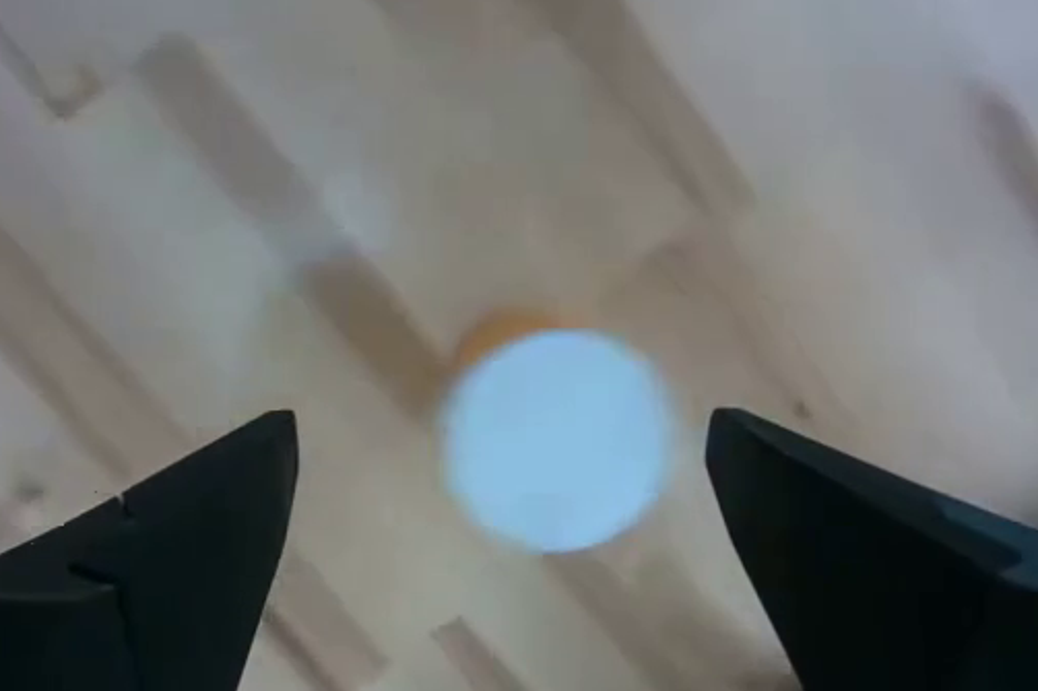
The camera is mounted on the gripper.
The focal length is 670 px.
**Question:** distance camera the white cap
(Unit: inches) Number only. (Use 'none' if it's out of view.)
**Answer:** 5.3

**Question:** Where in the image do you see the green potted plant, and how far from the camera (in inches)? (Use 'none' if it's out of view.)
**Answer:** none

